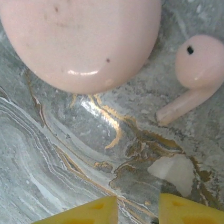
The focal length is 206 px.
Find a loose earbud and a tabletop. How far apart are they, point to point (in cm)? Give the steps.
Loose earbud: at (197, 66), depth ~ 5.8 cm
Tabletop: at (30, 158), depth ~ 11.3 cm
Offset across the image ~ 8.3 cm
Depth offset = 11.3 - 5.8 = 5.5 cm
Distance = sqrt(offset across the image**2 + depth offset**2) = sqrt(8.3**2 + 5.5**2) = 10.0 cm
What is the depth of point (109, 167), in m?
0.10
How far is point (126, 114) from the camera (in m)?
0.08
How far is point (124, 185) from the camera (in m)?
0.10
